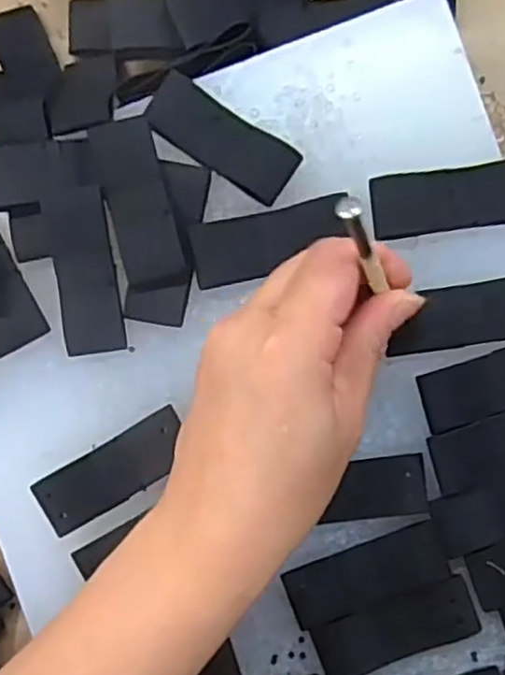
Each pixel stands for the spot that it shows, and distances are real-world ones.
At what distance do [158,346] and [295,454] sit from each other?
101 millimetres

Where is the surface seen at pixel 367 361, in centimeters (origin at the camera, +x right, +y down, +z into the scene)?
(4.1, 1.0, 24.7)

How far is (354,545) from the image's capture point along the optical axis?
11.09 inches

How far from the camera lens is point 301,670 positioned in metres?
0.275

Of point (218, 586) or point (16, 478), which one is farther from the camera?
point (16, 478)

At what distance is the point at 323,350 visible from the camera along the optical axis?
0.227 metres

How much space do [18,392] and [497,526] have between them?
20.7cm

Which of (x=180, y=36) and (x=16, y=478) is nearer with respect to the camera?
(x=16, y=478)

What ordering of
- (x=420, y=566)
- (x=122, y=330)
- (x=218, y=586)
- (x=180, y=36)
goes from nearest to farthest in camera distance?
1. (x=218, y=586)
2. (x=420, y=566)
3. (x=122, y=330)
4. (x=180, y=36)

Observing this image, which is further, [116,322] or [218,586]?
[116,322]

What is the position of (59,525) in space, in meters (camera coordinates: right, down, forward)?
(-0.081, 0.080, 0.286)

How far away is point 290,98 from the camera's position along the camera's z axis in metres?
0.316

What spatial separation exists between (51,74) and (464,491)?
26.8cm

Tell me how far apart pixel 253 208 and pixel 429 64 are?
0.096 m

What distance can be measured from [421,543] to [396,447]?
41 millimetres

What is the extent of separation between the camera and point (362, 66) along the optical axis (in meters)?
0.316

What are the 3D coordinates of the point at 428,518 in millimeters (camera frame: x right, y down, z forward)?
(73, 76, 279)

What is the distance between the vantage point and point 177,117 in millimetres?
311

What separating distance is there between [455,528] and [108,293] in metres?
0.174

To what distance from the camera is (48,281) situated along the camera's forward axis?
305 mm

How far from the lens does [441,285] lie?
29.1 cm

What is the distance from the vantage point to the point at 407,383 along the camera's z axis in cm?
29.2

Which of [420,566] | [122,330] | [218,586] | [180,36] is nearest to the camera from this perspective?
[218,586]
